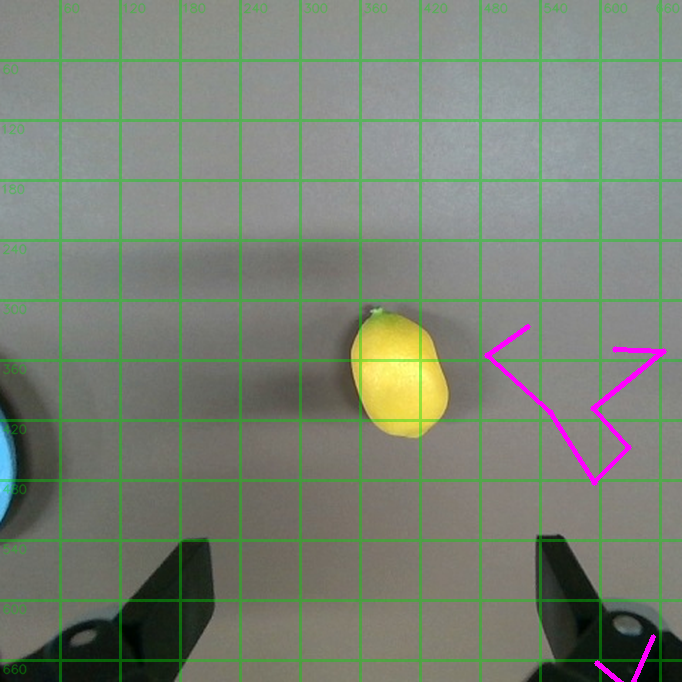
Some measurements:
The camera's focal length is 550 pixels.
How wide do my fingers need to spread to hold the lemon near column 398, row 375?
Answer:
60 millimeters
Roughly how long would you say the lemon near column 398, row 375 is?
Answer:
94 millimeters
